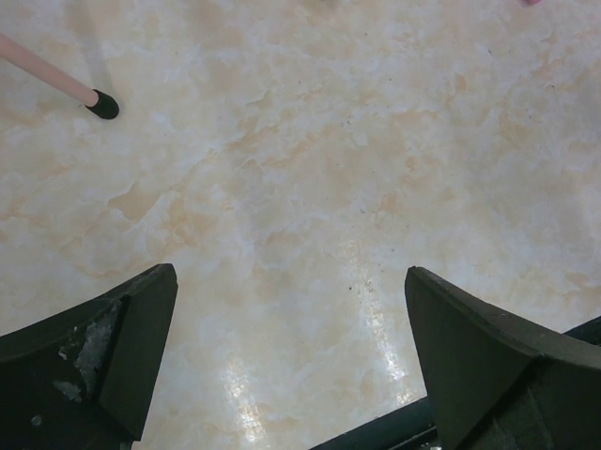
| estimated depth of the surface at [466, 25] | 0.45 meters |
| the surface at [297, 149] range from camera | 0.38 meters |
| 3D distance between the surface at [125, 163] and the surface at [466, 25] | 0.39 meters |
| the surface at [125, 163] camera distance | 0.34 meters |
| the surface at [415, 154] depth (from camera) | 0.41 meters |
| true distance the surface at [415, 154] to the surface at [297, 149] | 0.12 meters |
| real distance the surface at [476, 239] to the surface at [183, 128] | 0.30 meters |
